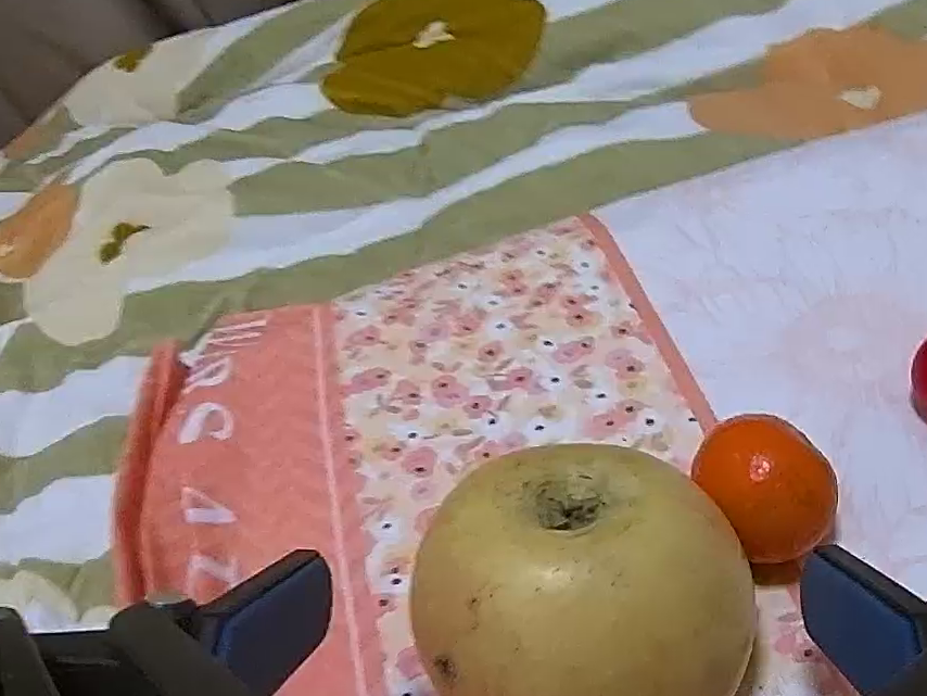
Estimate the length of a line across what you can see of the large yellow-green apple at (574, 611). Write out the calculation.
Physical size ≈ 6.8 cm
Edges: (410, 611), (754, 611)
Size in the image = 754 - 410 = 344 px
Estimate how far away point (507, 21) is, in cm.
80.6
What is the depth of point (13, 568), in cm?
48.6
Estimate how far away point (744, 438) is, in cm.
18.7
